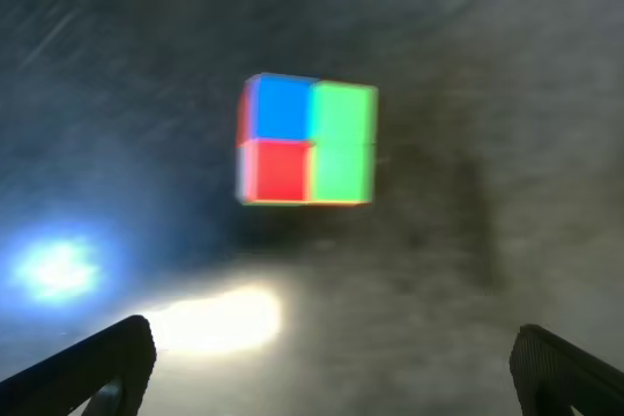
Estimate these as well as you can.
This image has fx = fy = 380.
how much sideways and how much vertical for the gripper to target the colour cube at 307,117
a) left: 1.2 cm / up: 3.5 cm b) left: 1.2 cm / down: 3.5 cm
=> a
Along the tool's pointing axis, how far past the tip is the colour cube at 307,117?
a) 7.9 cm b) 12.0 cm
=> a
